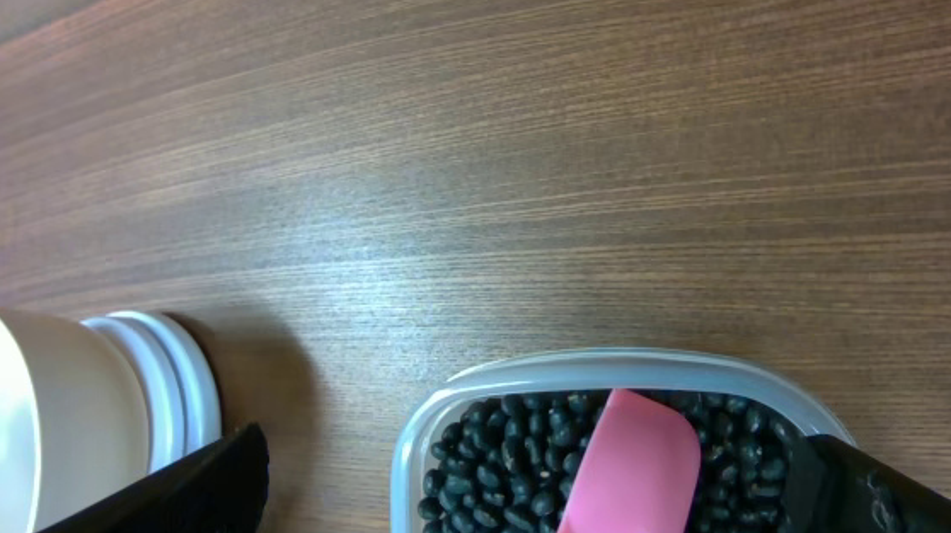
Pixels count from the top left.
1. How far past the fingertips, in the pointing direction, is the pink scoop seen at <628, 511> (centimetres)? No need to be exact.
about 5 centimetres
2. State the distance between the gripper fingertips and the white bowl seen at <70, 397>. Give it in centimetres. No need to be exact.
about 28 centimetres
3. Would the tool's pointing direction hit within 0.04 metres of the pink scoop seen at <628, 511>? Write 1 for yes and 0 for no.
0
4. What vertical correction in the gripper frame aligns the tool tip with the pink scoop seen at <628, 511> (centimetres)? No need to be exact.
down 7 centimetres
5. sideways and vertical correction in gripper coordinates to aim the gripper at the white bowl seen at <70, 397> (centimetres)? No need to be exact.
left 23 centimetres and down 10 centimetres
